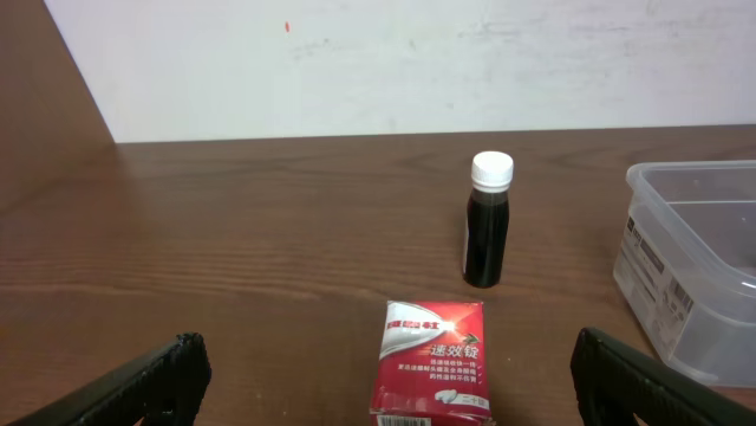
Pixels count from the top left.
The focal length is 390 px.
As viewed by the camera, the bottle sits, relative to the gripper fingers, on the right.
In the image, the sideways direction away from the white cap @ (491, 163) for the gripper is left.
Keeping the gripper fixed, to line up with it the red box @ (431, 383) would have to be pushed in this view to the left.
Carrying the bottle to the white printed sticker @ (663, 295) means a horizontal move to the right in the frame.
